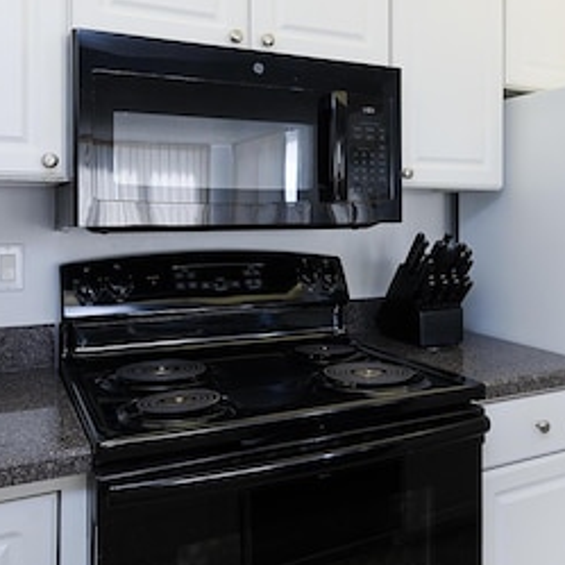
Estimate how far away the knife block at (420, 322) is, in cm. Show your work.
Opposite edges: (378, 323), (464, 328)
True span ≈ 24.9 cm
Span in pixels = √((464 - 378)² + (328 - 323)²) = 86 px
Focal length ≈ 680 px
Distance = focal length × true span / span in pixels = 680 × 24.9 / 86 = 196.9 cm
